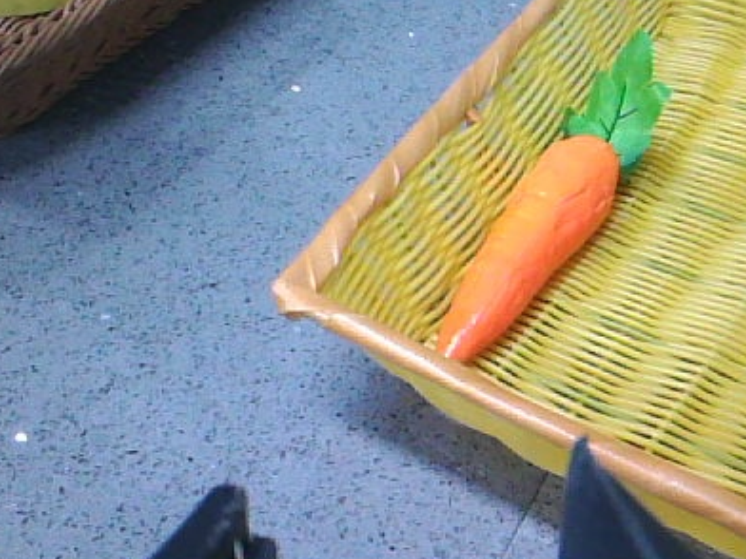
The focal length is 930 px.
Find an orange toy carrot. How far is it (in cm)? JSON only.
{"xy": [562, 198], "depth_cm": 39.3}
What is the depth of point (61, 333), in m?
0.388
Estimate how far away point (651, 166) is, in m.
0.461
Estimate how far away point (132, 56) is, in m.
0.519
